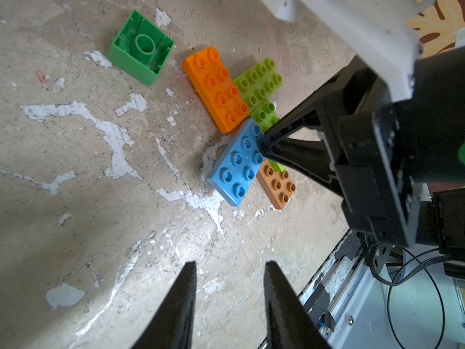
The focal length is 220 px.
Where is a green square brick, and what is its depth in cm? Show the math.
Location: (141, 46)
Edge pixels: (126, 72), (157, 27)
Span in pixels = √((157 - 126)² + (72 - 27)²) = 55 px
Actual span ≈ 3.6 cm
Distance = focal length · actual span / span in pixels = 220 · 3.6 / 55 = 14.4 cm
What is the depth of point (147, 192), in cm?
15.5
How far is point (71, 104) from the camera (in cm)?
13.5
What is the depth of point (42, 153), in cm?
12.4
